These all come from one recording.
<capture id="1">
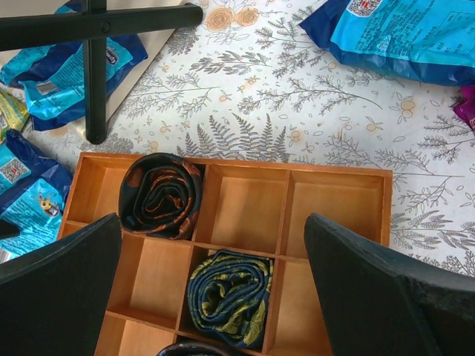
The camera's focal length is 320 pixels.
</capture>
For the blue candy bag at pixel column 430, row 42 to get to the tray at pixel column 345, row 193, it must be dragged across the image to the left.
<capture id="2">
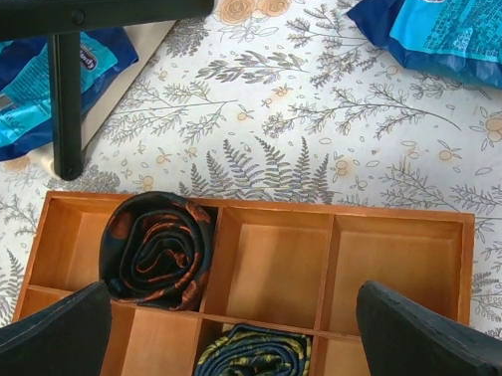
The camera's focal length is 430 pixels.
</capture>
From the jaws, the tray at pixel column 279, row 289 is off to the right as seen in the photo.
